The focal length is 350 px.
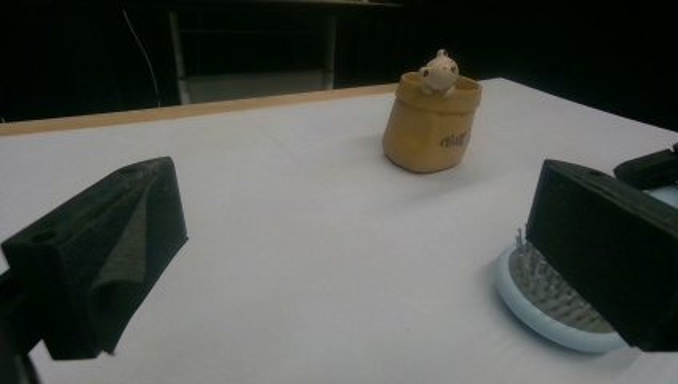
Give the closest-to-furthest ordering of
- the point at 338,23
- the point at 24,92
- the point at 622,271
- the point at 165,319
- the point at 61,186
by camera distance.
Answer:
the point at 622,271, the point at 165,319, the point at 61,186, the point at 24,92, the point at 338,23

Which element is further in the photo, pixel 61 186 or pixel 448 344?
pixel 61 186

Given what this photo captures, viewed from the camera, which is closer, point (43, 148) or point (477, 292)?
point (477, 292)

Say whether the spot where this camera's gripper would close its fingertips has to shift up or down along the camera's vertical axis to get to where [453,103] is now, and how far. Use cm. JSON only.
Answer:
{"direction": "up", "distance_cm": 7.2}

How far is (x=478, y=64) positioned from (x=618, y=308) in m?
1.561

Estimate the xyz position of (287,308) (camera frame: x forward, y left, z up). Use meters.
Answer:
(0.187, 0.028, -0.062)

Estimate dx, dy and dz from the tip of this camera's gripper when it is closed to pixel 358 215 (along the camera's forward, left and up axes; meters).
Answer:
(0.156, -0.010, -0.022)

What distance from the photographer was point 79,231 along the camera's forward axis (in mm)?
55

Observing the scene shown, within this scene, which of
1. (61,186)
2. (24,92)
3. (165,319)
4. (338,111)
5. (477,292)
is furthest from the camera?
(24,92)

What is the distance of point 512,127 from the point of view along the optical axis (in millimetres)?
459

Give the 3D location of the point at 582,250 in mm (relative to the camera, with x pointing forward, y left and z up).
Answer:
(78, -55, -13)

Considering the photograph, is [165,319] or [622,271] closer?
[622,271]

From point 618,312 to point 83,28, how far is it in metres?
1.678

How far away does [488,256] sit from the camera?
0.235 meters

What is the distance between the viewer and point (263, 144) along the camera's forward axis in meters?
0.354

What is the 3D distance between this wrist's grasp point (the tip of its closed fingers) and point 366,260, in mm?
125

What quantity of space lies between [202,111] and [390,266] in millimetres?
329

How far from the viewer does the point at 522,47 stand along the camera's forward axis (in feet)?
4.135

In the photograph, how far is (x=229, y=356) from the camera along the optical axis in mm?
161

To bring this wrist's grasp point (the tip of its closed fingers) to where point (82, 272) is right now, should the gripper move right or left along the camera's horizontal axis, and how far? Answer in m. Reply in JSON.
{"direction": "left", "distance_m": 0.046}

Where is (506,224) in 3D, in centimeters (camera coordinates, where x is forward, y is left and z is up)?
(26.8, -12.9, -2.5)

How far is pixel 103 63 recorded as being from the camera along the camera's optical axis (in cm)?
132.0

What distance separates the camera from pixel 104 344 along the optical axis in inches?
2.37

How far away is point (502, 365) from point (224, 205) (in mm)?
204

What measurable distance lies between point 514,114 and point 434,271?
37.9cm

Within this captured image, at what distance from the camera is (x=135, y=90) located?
1.480 m

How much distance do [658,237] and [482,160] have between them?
318mm
